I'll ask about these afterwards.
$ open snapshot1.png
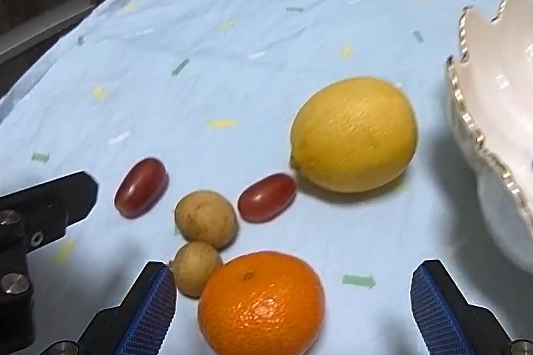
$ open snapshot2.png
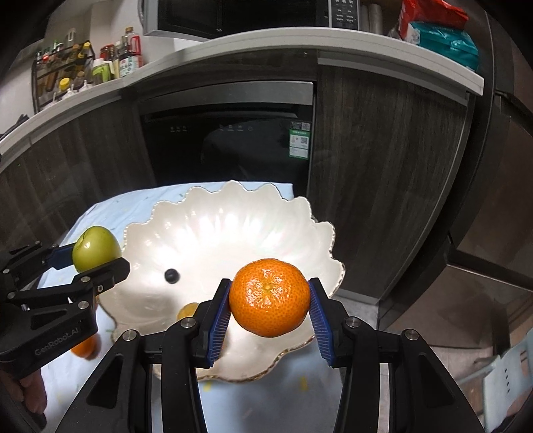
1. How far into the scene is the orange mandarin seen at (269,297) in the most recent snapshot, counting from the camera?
3.7 inches
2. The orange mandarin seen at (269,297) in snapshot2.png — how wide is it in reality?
1.7 inches
